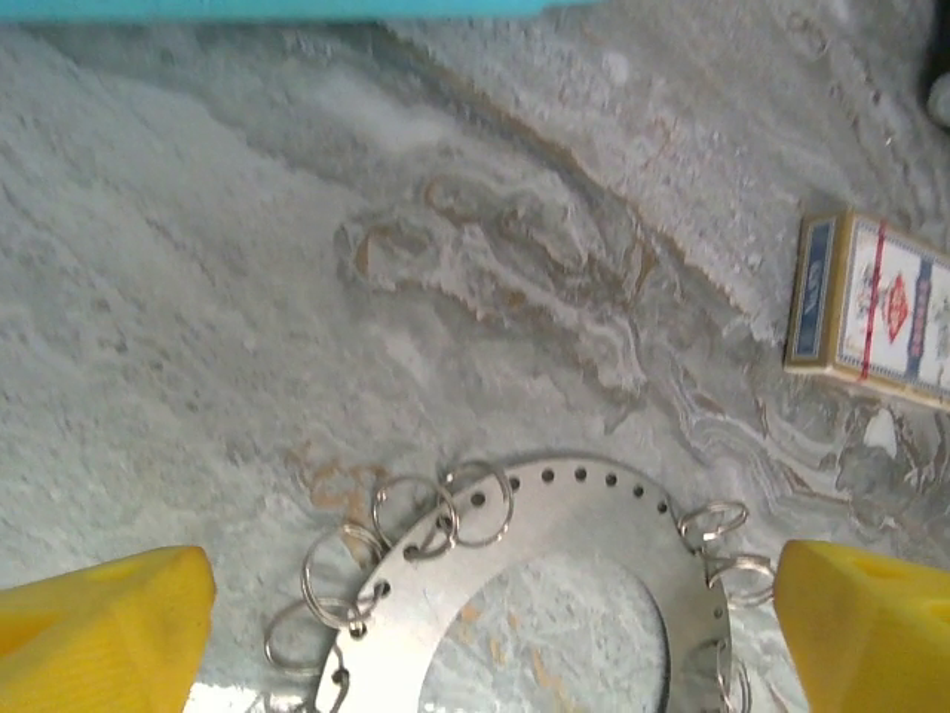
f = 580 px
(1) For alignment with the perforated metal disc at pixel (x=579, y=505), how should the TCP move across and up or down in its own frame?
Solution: right 3 cm; down 4 cm
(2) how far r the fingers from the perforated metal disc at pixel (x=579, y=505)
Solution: roughly 9 cm
